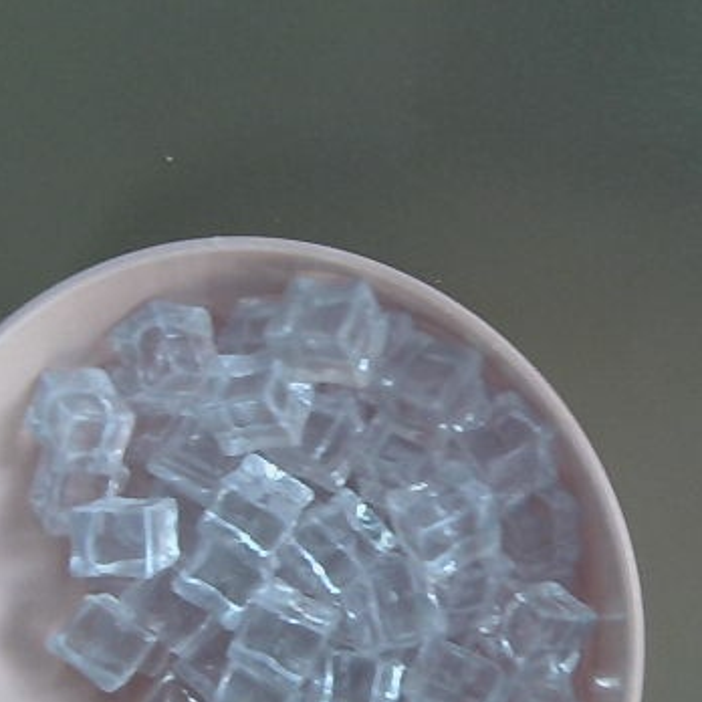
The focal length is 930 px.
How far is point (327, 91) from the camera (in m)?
0.331
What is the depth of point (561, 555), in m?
0.271
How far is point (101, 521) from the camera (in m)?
0.268
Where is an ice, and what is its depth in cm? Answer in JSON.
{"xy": [124, 535], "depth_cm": 27.0}
